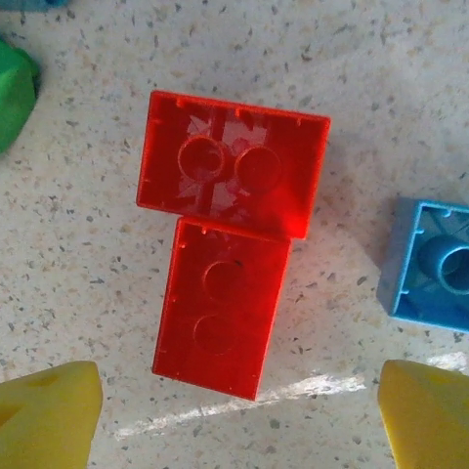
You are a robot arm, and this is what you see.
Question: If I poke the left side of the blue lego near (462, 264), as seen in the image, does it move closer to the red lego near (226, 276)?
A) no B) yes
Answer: A

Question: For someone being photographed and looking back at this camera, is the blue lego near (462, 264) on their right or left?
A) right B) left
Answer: B

